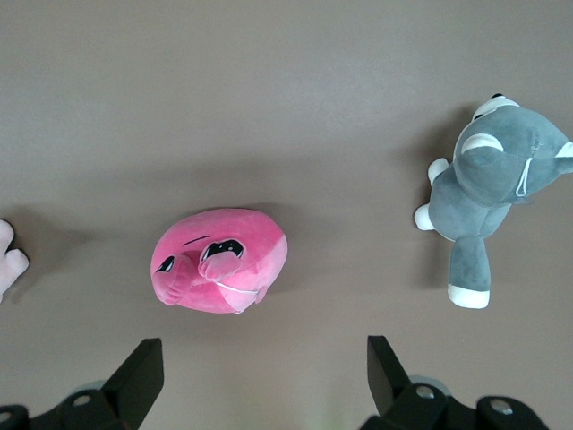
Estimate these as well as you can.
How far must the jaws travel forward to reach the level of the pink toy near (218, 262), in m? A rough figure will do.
0.20 meters
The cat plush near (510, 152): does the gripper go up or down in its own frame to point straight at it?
up
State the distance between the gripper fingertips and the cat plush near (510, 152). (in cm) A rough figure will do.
35 centimeters
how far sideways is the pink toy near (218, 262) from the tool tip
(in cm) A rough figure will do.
left 6 centimeters
